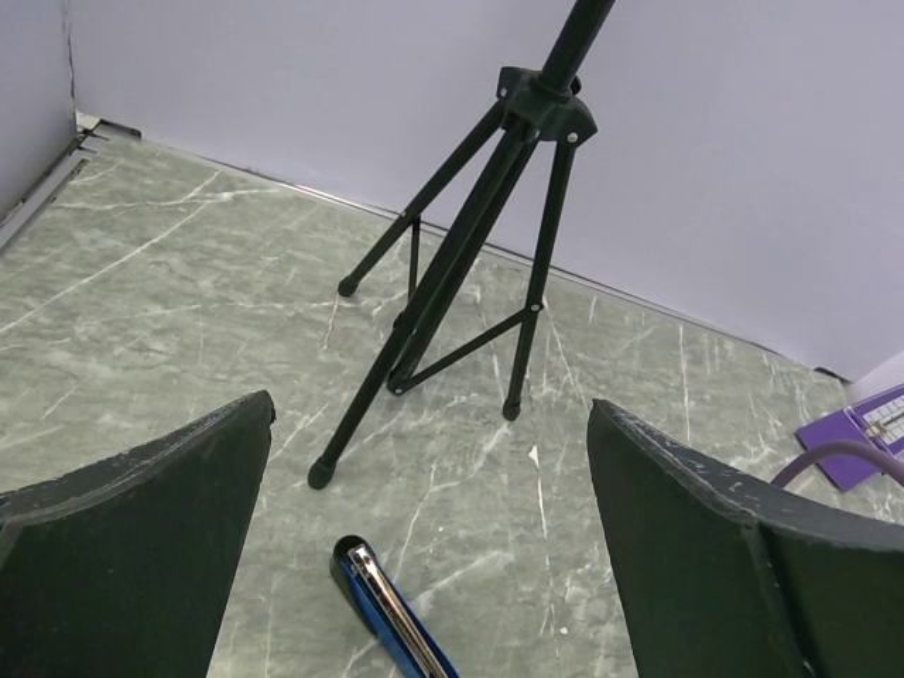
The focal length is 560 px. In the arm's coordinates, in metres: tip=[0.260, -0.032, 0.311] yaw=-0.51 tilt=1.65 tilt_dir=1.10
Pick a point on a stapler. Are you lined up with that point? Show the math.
Stapler: pixel (390, 610)
Going straight down, the gripper lands at: (254, 674)
Gap right in the image ≈ 0.077 m
Gap up in the image ≈ 0.042 m
Image right, in the arm's axes = (cos(yaw), sin(yaw)) = (cos(-0.51), sin(-0.51)) = (0.873, -0.488)
Image up, in the arm's axes = (-sin(yaw), cos(yaw)) = (0.488, 0.873)
Move = gap right * image right + gap up * image up = 0.077 * (0.873, -0.488) + 0.042 * (0.488, 0.873) = (0.088, -0.001) m
New position = tip + move = (0.260, -0.032) + (0.088, -0.001) = (0.348, -0.033) m
Length of the move = sqrt(0.088^2 + (-0.001)^2) = 0.088 m
Lined up (within 0.02 m)? 0.088 >= 0.02, so no
